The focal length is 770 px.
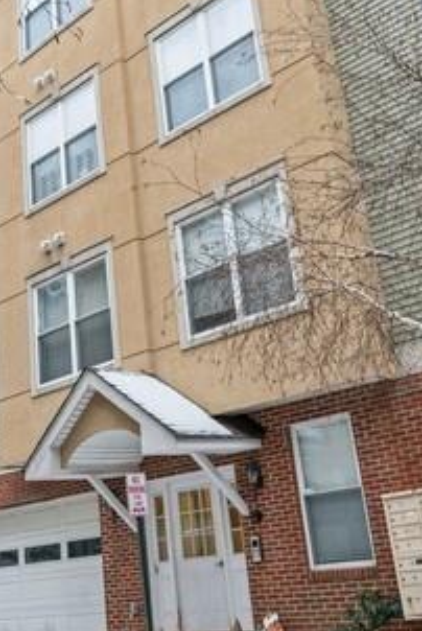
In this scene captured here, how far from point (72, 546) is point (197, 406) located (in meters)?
4.28

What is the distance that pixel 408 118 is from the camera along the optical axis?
9366mm

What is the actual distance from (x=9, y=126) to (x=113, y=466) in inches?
273

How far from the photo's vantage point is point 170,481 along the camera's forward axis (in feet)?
37.5

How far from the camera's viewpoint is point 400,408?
9.00m

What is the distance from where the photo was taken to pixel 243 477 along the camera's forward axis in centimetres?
1037

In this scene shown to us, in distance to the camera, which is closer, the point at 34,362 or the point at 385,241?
the point at 385,241

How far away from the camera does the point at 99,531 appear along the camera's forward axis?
12.3m

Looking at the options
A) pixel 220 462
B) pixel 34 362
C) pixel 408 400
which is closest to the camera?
pixel 408 400

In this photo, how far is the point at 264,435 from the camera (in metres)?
10.1

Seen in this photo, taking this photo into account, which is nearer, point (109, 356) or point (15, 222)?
point (109, 356)

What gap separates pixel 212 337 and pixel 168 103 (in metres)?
4.00

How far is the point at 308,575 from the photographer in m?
9.49

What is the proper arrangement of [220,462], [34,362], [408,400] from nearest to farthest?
[408,400] < [220,462] < [34,362]

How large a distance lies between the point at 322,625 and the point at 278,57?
7.28 metres

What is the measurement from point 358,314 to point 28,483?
7.15m

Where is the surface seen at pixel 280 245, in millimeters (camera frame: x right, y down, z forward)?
(759, -761, 8311)

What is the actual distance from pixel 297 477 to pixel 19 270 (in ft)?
20.5

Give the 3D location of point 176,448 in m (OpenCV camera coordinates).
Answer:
(-0.40, 1.54, 8.94)

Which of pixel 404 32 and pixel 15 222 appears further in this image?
pixel 15 222

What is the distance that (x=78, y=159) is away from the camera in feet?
42.4

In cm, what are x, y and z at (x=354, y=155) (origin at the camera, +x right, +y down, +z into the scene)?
(183, -205, 979)

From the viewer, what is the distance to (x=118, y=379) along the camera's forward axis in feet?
32.7
